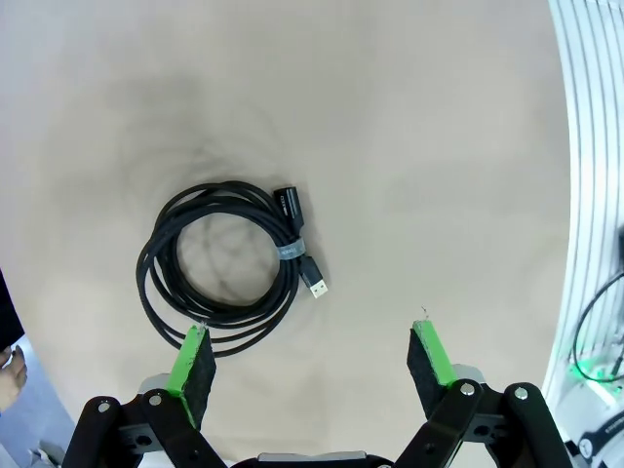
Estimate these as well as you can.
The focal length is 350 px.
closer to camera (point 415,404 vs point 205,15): point 205,15
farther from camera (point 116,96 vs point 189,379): point 116,96
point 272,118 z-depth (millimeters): 246
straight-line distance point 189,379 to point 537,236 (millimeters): 290
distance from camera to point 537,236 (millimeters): 264
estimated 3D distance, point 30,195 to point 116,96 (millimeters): 142
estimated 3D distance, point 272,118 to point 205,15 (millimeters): 101
